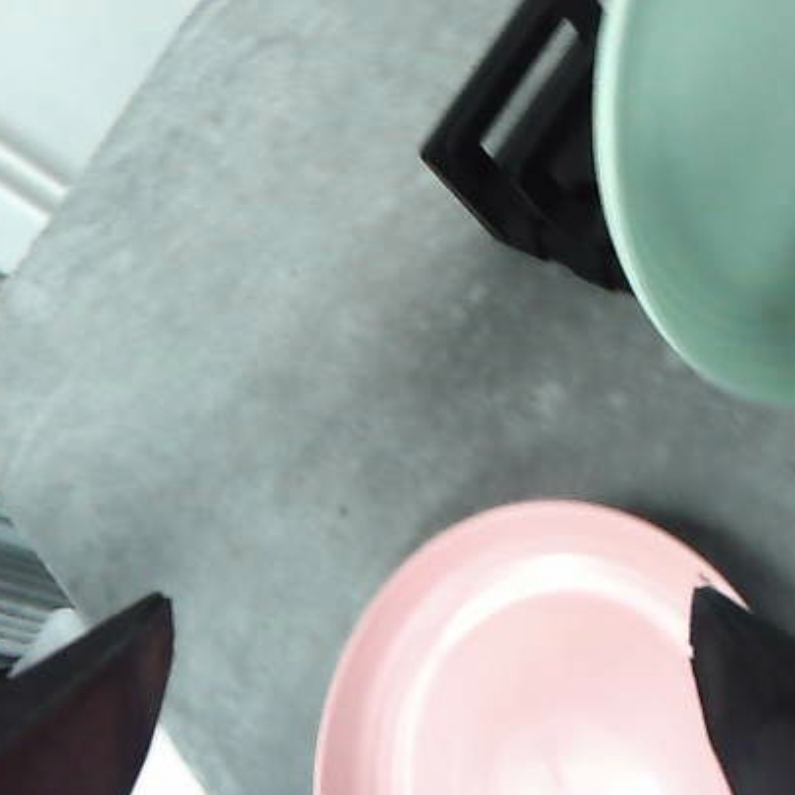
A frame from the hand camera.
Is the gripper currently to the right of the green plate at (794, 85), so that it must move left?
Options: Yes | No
No
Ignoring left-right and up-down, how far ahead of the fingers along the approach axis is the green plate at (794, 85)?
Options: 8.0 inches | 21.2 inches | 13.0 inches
8.0 inches
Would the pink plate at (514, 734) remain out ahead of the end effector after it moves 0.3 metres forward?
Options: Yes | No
No
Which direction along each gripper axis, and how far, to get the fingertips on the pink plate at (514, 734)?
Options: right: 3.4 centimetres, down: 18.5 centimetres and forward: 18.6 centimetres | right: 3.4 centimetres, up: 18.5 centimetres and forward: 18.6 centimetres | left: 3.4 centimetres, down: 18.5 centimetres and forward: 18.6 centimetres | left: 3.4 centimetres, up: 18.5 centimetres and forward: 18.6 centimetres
right: 3.4 centimetres, down: 18.5 centimetres and forward: 18.6 centimetres
